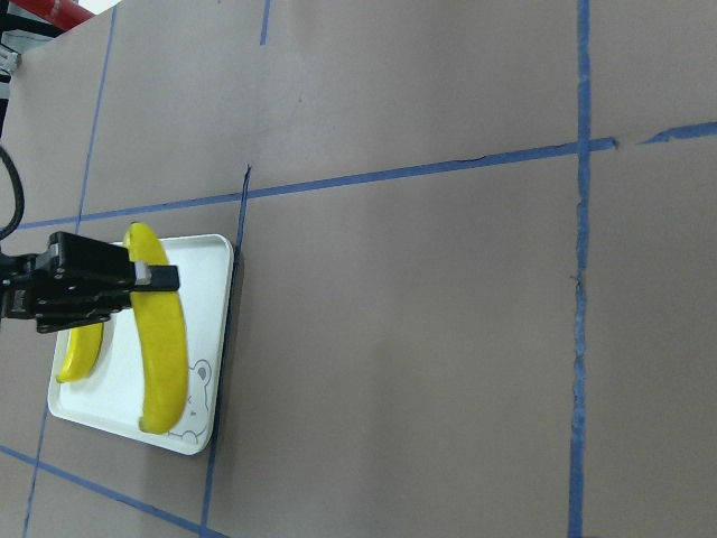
[INFO] distance camera to the point at (422, 385) (cm): 47
[INFO] distance camera to the point at (691, 207) (cm): 38
[INFO] distance camera to the point at (542, 92) (cm): 45
